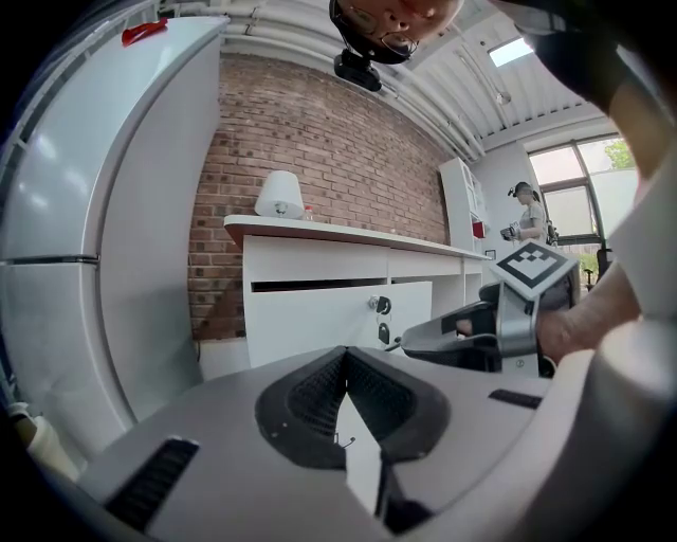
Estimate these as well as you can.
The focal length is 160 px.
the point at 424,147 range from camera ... 1739 mm
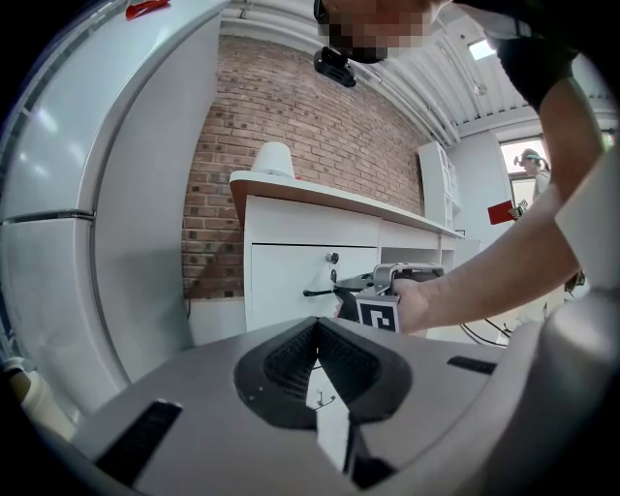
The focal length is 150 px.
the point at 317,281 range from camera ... 280 mm
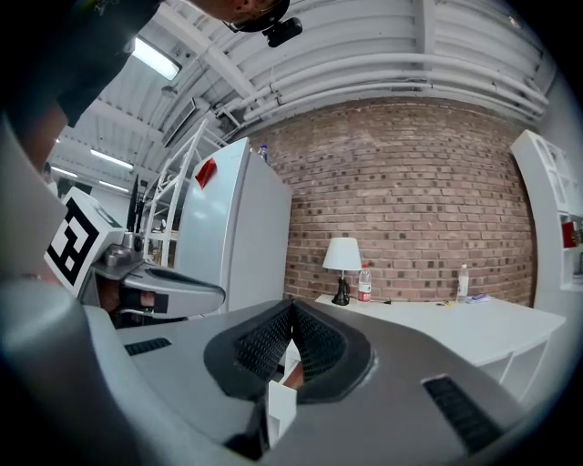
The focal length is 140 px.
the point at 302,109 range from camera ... 1208 mm
